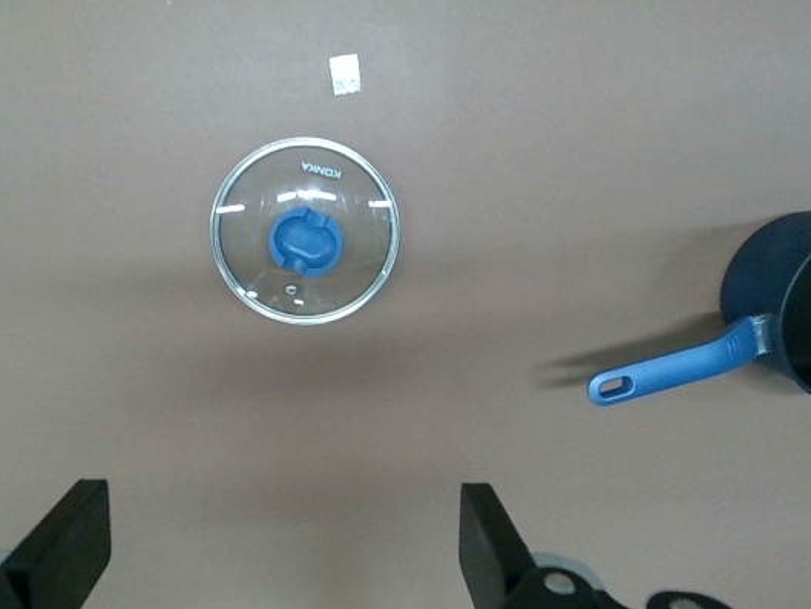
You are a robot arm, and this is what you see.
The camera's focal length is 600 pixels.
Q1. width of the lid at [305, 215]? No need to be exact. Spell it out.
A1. seven inches

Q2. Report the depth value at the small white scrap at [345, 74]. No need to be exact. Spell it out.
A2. twenty-one inches

